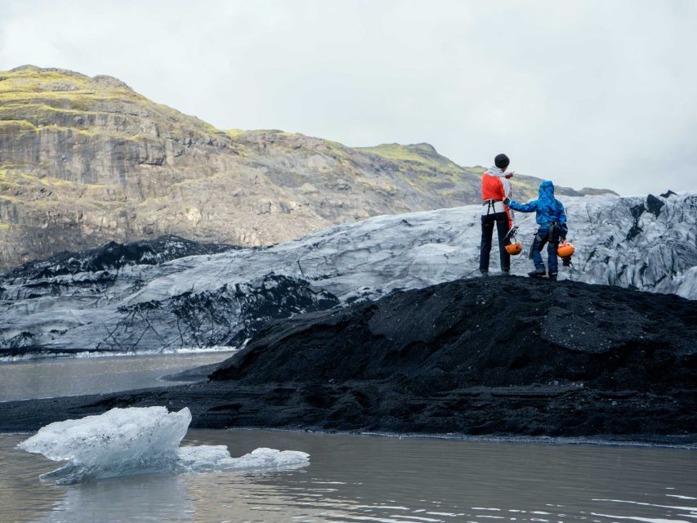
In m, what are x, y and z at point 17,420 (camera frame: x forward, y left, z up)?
(11.56, 4.78, -2.30)

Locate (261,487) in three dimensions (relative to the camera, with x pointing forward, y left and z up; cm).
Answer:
(655, 70, -184)

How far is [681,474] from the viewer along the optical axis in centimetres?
661

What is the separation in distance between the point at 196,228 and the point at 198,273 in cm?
3590

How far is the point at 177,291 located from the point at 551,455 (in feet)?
108

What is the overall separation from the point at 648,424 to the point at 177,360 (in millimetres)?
21382

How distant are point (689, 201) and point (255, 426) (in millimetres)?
27892

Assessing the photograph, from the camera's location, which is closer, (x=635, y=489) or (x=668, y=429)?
(x=635, y=489)

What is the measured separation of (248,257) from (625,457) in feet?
117

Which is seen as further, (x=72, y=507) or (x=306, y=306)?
(x=306, y=306)

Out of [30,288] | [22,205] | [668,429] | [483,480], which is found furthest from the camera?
[22,205]

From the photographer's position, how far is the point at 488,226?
1319 cm

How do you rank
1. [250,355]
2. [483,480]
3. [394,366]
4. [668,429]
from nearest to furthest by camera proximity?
[483,480], [668,429], [394,366], [250,355]

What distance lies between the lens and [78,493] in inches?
255

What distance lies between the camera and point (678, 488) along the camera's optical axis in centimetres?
608

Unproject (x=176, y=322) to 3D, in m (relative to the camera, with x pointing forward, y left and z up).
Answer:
(37.04, 7.95, -2.81)

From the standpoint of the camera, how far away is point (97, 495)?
6.33 meters

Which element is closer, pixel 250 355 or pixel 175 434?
pixel 175 434

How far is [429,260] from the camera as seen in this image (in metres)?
35.7

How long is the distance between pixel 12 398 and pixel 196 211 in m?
63.2

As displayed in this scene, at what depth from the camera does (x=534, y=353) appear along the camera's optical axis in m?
11.0

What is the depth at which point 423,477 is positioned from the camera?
6.74 m

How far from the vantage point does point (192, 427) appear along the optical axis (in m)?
10.7
